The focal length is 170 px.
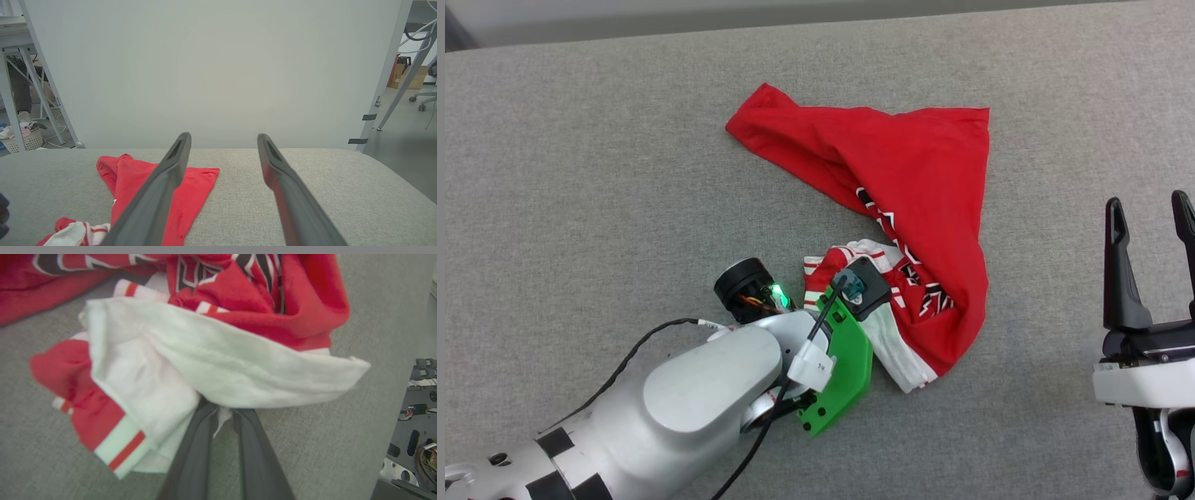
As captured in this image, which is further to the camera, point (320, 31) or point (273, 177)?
point (320, 31)

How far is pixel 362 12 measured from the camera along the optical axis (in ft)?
1.412

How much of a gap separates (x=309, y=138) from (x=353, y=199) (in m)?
0.357

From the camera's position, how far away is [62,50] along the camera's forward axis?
584mm

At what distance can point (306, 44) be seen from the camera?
18.96 inches

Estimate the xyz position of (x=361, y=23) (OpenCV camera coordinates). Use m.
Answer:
(0.394, -0.275, 0.442)

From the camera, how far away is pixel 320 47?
0.481m

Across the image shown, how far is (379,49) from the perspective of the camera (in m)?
0.462

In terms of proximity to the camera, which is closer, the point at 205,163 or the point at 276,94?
the point at 205,163

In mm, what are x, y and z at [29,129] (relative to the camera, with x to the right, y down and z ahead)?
(-1397, 44, 1176)

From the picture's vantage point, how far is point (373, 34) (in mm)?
449

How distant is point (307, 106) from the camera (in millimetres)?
558

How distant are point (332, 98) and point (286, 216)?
59.8cm

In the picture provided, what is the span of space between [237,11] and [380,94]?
51.4 centimetres

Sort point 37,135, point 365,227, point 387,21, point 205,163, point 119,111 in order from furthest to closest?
point 37,135 > point 119,111 > point 387,21 > point 205,163 > point 365,227

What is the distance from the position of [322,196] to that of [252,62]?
0.402m

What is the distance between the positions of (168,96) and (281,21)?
1.411 ft

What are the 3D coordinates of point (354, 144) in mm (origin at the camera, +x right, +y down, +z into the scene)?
(494, 80, 594)

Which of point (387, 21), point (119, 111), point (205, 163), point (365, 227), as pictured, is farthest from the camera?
point (119, 111)

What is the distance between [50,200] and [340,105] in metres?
0.772

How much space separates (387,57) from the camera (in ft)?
1.544

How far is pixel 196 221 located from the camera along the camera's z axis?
0.793ft
